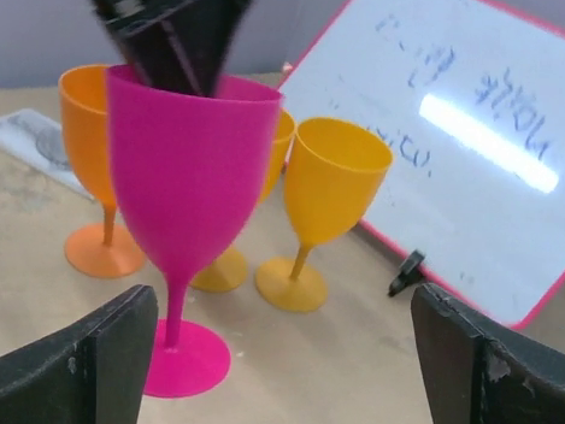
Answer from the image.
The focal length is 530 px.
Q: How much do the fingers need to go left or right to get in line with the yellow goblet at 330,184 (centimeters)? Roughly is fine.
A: right: 3
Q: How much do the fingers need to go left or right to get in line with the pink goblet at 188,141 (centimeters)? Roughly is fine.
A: left: 4
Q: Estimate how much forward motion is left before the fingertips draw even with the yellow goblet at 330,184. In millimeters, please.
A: 207
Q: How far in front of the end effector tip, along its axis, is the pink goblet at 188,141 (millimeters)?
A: 92
